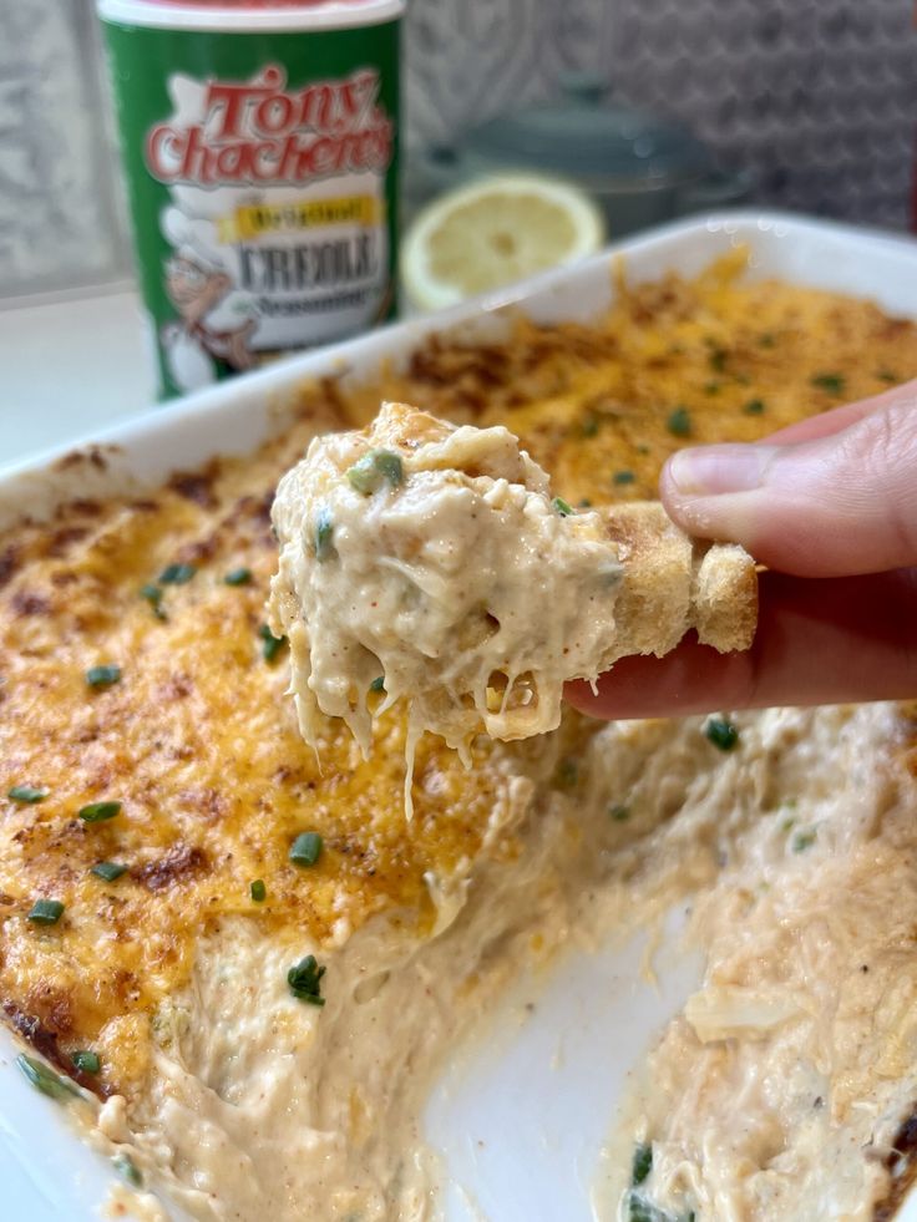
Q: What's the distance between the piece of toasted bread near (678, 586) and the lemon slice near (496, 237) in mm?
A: 206 millimetres
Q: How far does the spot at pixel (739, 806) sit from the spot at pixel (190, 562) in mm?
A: 113 millimetres
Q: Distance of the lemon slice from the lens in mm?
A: 459 millimetres
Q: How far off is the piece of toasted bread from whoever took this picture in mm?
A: 278 millimetres
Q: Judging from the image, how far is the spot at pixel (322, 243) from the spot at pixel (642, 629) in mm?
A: 136 millimetres
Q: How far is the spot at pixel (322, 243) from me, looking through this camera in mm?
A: 370 millimetres
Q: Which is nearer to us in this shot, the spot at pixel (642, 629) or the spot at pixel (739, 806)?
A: The spot at pixel (642, 629)
